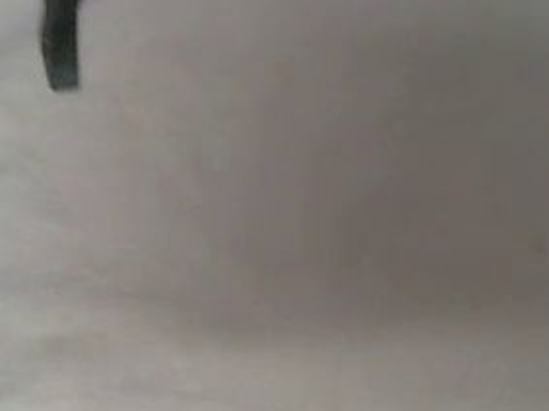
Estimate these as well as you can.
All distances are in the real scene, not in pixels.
The Euclidean distance from the spot at pixel (301, 190) to the spot at pixel (466, 74) measures 3.9 centimeters.
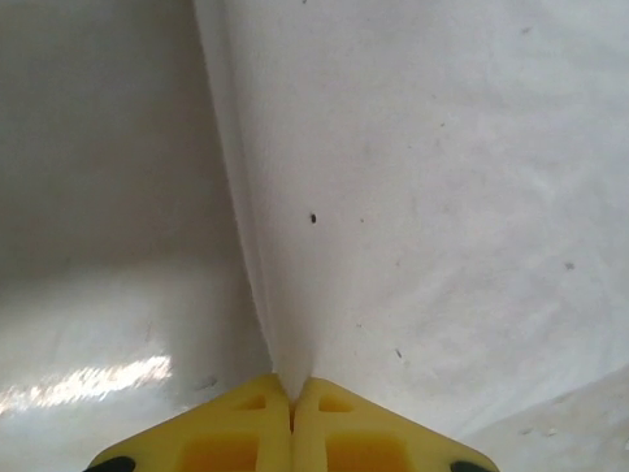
The Euclidean distance from the spot at pixel (381, 98) to the spot at pixel (169, 154) measures 6.2 centimeters.
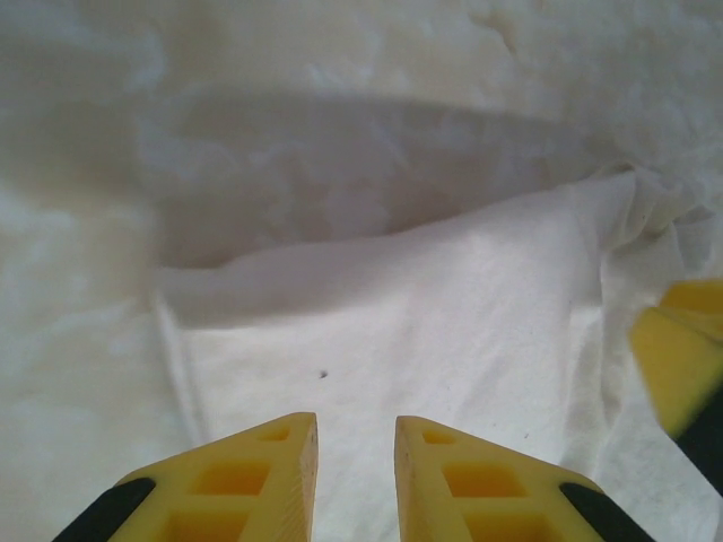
The Euclidean distance from the spot at pixel (35, 167) to the spot at pixel (295, 156) measures 8.3 centimeters.
